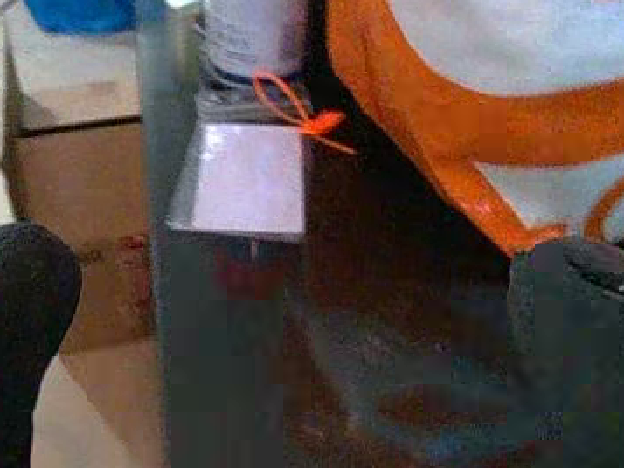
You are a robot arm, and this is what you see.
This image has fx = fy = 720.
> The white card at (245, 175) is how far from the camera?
Roughly 36.1 centimeters
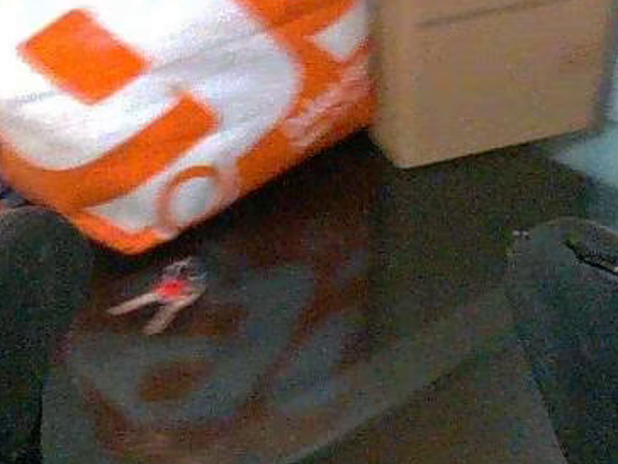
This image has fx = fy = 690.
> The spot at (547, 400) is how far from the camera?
Roughly 9.3 centimeters
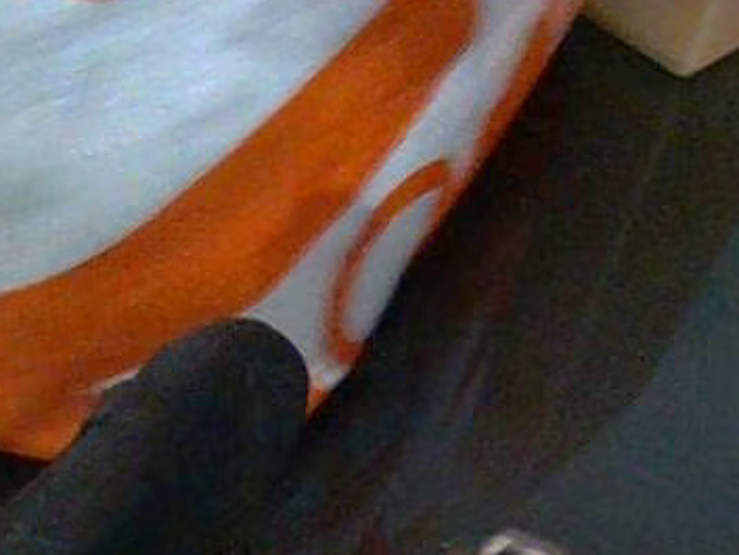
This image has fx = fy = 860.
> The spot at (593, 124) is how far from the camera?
Roughly 29.5 centimeters
